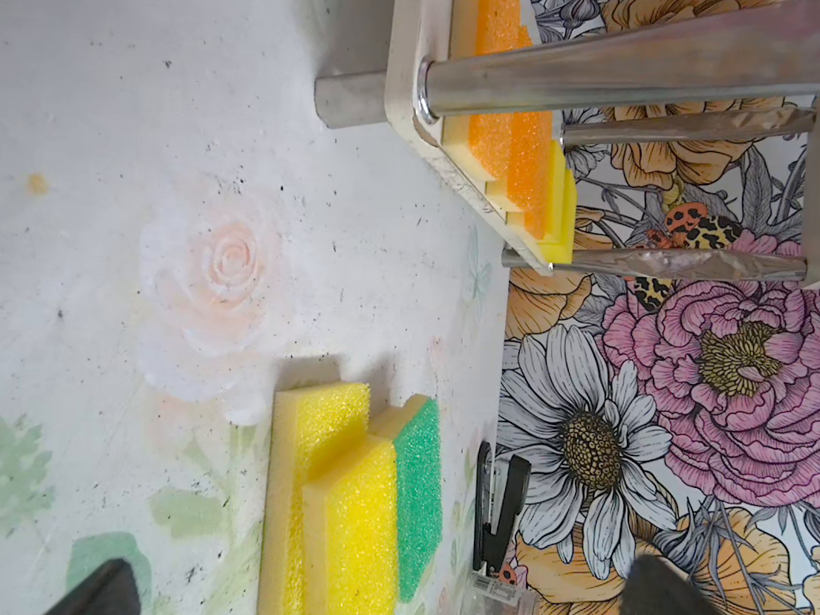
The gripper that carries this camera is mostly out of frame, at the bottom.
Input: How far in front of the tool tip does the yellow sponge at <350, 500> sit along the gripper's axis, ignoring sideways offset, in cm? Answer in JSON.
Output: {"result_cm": 12.3}
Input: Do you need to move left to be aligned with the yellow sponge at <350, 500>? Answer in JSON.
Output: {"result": true}
